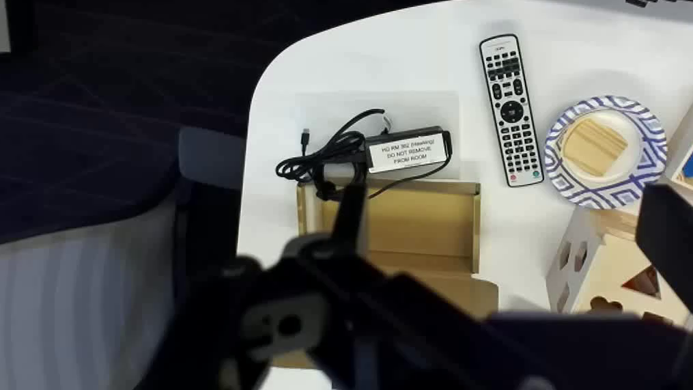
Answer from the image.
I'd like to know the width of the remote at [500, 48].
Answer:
That'd be about 4.9 centimetres.
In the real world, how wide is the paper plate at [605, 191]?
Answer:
Looks like 15.0 centimetres.
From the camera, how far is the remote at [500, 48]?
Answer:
It's about 65.1 centimetres away.
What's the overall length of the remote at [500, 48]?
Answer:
20.7 centimetres end to end.
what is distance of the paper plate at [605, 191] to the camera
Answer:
It's about 67.8 centimetres away.
